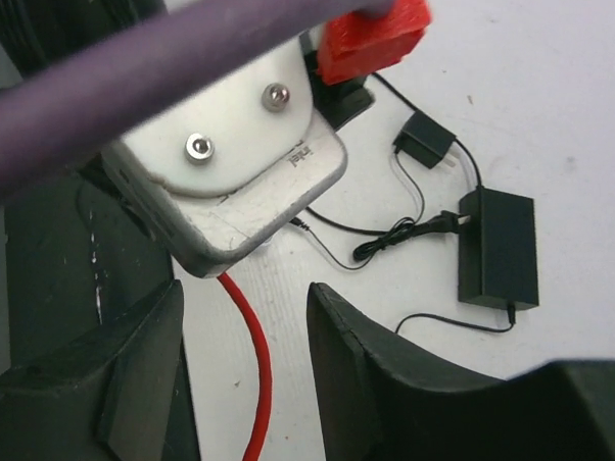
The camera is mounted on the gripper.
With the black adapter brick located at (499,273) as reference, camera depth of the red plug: closer.
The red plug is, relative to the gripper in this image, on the right.
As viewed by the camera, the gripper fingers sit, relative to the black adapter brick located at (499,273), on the left.
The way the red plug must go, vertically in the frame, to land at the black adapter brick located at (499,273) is down.
